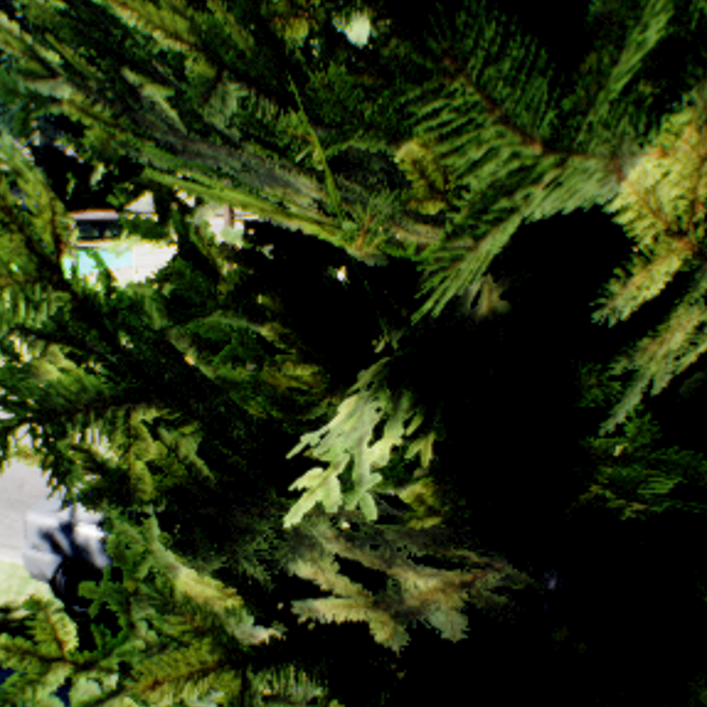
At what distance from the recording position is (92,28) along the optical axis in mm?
1817

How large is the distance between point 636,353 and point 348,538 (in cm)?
80

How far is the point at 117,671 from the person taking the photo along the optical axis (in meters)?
2.35

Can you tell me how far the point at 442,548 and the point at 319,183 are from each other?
2.82ft

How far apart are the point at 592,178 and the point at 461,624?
1.04 m

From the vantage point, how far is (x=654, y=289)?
1059 millimetres

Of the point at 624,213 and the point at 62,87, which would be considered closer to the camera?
the point at 624,213

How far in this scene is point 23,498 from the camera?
40.2 feet

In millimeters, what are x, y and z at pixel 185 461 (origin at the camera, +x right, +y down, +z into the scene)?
(-364, 240, 1654)

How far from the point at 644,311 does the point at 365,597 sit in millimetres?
897

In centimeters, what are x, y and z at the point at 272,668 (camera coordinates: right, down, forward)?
(-17, 67, 158)

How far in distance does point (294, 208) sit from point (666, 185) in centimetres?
67

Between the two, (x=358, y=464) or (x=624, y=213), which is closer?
(x=624, y=213)

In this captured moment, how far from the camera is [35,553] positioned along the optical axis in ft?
28.8

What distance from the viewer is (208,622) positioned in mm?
1485

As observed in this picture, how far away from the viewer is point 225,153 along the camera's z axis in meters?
1.53

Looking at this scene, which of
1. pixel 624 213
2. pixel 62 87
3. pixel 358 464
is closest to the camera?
pixel 624 213

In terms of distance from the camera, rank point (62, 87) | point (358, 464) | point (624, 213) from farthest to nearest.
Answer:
1. point (62, 87)
2. point (358, 464)
3. point (624, 213)

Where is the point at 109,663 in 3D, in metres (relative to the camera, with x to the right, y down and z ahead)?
(-0.77, 0.98, 2.33)

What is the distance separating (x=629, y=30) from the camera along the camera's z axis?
76 centimetres

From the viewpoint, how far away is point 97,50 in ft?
5.22

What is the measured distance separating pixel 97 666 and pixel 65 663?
0.10 metres
